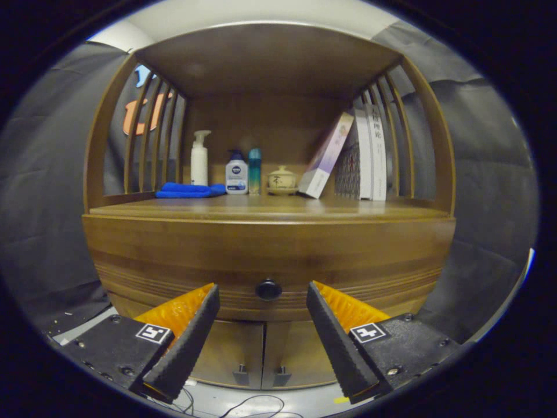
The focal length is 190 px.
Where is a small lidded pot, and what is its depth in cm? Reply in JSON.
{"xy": [282, 180], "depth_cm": 44.3}
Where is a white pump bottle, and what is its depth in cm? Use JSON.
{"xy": [199, 158], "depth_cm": 44.3}
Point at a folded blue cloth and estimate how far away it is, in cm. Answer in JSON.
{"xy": [190, 190], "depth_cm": 38.9}
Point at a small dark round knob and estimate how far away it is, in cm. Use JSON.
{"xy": [268, 288], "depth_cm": 17.6}
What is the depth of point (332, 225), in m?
0.176
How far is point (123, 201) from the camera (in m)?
0.273
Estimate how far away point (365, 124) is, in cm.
33.1
